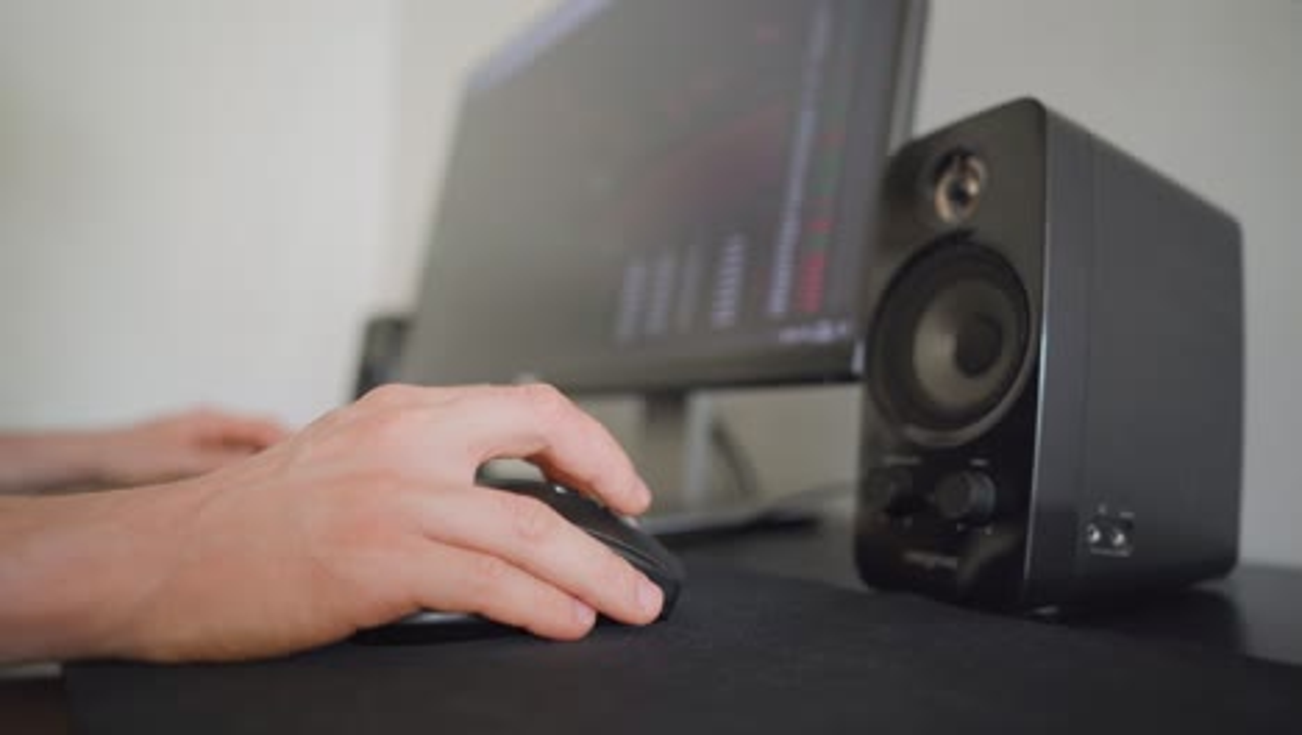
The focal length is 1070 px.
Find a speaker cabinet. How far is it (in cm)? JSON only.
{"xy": [1047, 374], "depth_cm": 38.5}
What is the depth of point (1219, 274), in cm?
46.5
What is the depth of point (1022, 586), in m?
0.38
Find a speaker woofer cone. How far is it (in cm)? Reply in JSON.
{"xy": [950, 343], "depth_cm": 43.5}
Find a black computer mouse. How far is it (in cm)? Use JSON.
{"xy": [577, 516], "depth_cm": 37.6}
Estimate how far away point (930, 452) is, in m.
0.42
